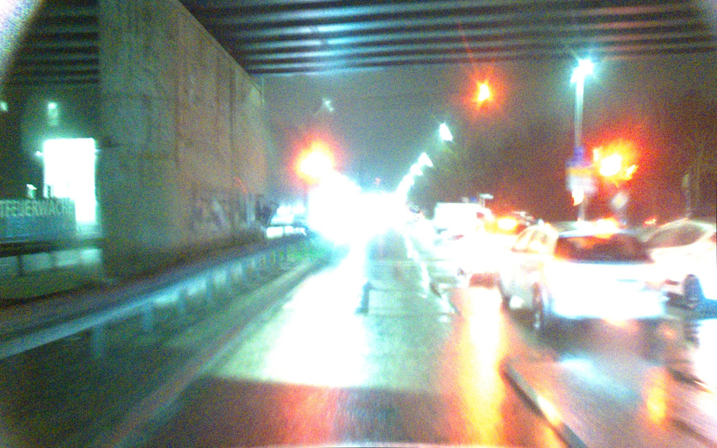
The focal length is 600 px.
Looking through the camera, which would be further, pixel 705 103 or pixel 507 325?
pixel 705 103

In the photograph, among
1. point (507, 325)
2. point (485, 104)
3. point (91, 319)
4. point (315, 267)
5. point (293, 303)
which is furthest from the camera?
point (485, 104)

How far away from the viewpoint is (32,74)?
16821mm

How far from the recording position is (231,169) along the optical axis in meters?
13.2

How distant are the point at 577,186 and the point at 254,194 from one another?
29.5m

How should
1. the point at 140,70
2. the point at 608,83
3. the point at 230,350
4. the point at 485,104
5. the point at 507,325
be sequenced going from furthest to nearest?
the point at 608,83 → the point at 485,104 → the point at 140,70 → the point at 507,325 → the point at 230,350

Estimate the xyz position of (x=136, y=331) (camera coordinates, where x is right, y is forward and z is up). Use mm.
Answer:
(-2677, 7079, -1244)

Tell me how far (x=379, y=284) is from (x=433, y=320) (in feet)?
13.7

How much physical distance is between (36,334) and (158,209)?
5436 mm

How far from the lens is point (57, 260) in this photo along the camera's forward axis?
1547cm

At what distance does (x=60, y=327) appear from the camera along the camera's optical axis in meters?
4.37

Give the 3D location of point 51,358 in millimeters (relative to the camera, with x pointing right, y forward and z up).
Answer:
(-2973, 5730, -1249)

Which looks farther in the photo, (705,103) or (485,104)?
(705,103)

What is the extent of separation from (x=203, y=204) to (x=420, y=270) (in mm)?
7528

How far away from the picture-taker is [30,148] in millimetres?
58485

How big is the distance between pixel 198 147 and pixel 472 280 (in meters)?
6.60

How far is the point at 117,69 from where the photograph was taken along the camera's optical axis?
921cm

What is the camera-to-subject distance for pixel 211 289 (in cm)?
1088

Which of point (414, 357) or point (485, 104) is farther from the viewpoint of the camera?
point (485, 104)

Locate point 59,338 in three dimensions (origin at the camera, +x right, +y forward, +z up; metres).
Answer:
(-2.19, 4.33, -0.81)

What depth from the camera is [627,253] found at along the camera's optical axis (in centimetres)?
772

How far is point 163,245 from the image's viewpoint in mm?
9392

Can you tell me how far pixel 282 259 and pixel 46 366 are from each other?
41.6 ft
